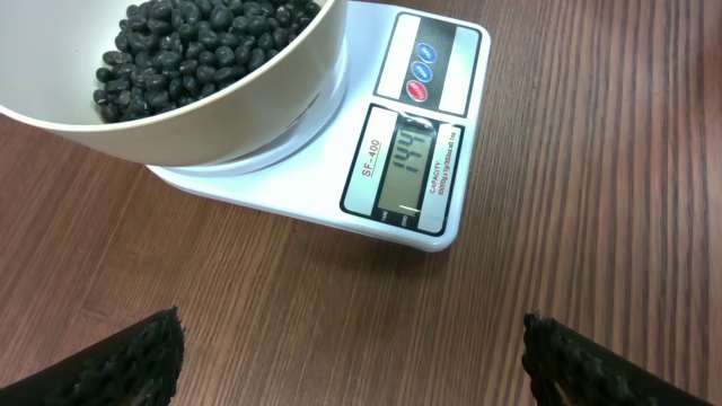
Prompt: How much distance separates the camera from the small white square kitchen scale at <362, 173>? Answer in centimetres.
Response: 20cm

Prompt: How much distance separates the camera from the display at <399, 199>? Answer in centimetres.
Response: 19cm

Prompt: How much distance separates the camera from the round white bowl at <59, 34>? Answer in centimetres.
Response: 19cm

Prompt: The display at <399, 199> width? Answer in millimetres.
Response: 19mm

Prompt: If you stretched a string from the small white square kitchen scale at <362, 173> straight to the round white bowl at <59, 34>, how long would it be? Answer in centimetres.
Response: 18cm

